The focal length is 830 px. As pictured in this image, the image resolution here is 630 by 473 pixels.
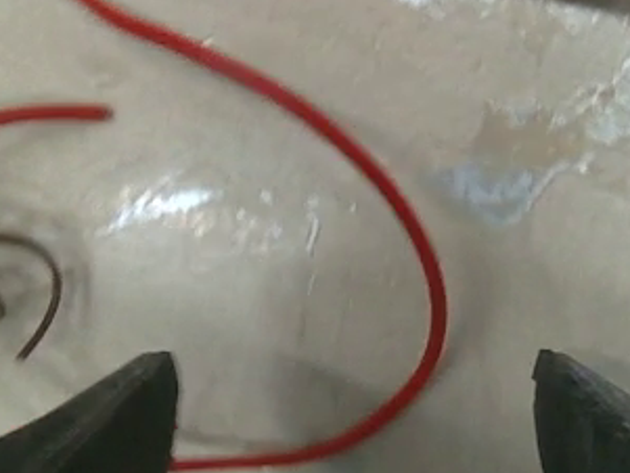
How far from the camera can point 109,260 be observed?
0.621 ft

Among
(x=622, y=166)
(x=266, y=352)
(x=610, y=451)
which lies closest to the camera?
(x=610, y=451)

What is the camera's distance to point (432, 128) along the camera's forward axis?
6.62 inches

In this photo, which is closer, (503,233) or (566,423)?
(566,423)

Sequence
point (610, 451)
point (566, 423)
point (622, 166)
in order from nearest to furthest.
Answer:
point (610, 451), point (566, 423), point (622, 166)

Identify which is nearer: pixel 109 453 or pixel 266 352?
pixel 109 453

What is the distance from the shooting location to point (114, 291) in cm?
19.0

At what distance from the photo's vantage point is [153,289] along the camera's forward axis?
188 millimetres

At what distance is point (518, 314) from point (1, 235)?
11.9 cm

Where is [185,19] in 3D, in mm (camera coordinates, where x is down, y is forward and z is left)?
(-45, 176, 27)

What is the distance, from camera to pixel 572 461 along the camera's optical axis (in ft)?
0.391

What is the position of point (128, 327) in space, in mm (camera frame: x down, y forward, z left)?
(21, 191, 42)

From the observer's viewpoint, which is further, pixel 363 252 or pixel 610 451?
pixel 363 252

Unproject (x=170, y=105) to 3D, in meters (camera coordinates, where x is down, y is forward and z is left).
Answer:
(-0.028, 0.180, 0.031)

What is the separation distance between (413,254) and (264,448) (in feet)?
0.188

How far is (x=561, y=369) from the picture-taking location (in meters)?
0.129

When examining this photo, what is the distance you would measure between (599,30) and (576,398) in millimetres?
77

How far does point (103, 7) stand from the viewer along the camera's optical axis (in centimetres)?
18.0

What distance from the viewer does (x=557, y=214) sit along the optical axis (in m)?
0.165

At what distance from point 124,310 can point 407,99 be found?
80 mm

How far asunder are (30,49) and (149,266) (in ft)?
0.177

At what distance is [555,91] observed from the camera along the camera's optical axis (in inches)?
6.35

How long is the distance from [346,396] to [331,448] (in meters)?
0.013
